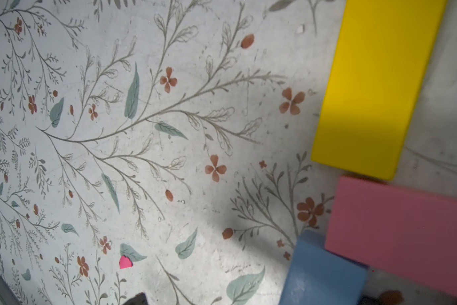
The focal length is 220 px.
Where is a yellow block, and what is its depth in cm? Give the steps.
Position in the image: (392, 17)
Edge pixels: (333, 61), (420, 83)
Size in pixels = sqrt((420 - 333)^2 + (83 - 61)^2) = 90 px
Real size: about 2.9 cm
Distance from the camera = focal length * real size / size in pixels = 220 * 2.9 / 90 = 7.1 cm
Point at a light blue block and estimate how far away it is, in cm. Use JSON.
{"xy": [326, 280], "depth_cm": 9.2}
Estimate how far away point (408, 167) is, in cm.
8.8
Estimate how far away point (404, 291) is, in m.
0.09
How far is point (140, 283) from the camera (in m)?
0.17
